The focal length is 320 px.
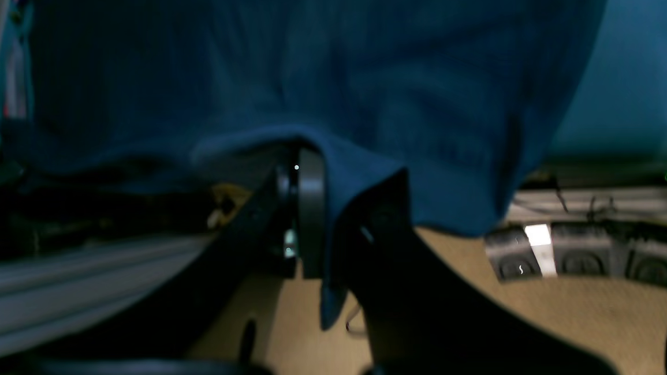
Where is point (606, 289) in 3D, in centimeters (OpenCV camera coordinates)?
(58.7, 22.0, 70.5)

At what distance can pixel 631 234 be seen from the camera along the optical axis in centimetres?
65.7

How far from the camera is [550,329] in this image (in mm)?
753

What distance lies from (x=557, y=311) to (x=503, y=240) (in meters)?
0.19

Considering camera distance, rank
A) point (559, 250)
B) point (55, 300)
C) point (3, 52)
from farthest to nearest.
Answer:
point (559, 250) → point (3, 52) → point (55, 300)

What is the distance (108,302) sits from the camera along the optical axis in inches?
11.51

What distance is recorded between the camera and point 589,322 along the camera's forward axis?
71.9cm

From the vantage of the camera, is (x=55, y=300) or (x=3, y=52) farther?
(x=3, y=52)

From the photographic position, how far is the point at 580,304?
2.384ft

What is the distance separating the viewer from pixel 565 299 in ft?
2.43

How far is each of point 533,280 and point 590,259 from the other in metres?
0.13

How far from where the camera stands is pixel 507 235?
76.4 centimetres

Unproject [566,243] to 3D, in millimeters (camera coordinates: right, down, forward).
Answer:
(505, 122, 709)

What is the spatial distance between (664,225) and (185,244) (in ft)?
2.81

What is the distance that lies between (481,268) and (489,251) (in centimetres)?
6.0

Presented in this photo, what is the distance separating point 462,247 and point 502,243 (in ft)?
0.32

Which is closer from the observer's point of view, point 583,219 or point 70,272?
point 70,272

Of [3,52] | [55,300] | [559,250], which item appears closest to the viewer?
[55,300]

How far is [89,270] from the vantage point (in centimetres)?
28.6

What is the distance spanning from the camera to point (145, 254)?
0.33 meters

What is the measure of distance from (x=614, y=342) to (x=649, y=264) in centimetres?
18.8

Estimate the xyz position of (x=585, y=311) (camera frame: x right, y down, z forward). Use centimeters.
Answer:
(55.5, 27.4, 72.2)

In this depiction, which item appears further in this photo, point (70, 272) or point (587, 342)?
point (587, 342)
